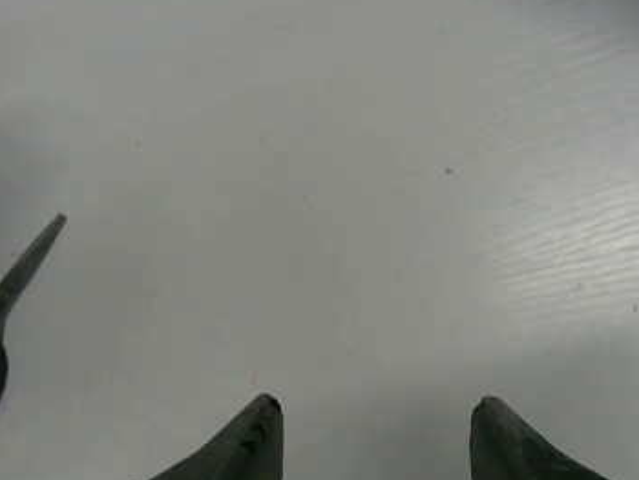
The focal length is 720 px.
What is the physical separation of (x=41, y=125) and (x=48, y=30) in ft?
0.14

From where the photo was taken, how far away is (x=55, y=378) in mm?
323

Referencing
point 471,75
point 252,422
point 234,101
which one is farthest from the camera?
point 234,101

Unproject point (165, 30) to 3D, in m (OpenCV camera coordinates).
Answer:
(-0.065, -0.089, 0.322)

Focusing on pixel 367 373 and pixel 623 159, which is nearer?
pixel 623 159

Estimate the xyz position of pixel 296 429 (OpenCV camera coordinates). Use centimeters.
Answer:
(-0.9, 7.6, 28.3)

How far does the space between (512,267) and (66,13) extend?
22.8cm

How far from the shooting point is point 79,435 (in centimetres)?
31.6

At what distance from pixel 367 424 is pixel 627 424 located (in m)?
0.10

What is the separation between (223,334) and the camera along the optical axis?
11.72 inches

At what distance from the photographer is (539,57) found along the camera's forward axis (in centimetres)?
26.5

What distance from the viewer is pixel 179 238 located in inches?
12.16

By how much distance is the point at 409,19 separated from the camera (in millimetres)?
284

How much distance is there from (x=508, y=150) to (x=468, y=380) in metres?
0.09

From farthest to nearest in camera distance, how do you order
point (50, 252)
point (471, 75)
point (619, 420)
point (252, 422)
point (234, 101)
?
1. point (50, 252)
2. point (234, 101)
3. point (471, 75)
4. point (619, 420)
5. point (252, 422)

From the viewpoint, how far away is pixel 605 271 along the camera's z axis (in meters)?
0.25

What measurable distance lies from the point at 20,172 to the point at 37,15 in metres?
0.07

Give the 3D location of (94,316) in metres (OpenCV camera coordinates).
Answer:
(-0.097, 0.034, 0.320)

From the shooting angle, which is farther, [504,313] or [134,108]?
[134,108]

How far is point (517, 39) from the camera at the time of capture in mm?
269

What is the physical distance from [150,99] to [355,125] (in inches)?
3.67

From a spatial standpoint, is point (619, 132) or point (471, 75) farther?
point (471, 75)

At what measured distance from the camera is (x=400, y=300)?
274 mm
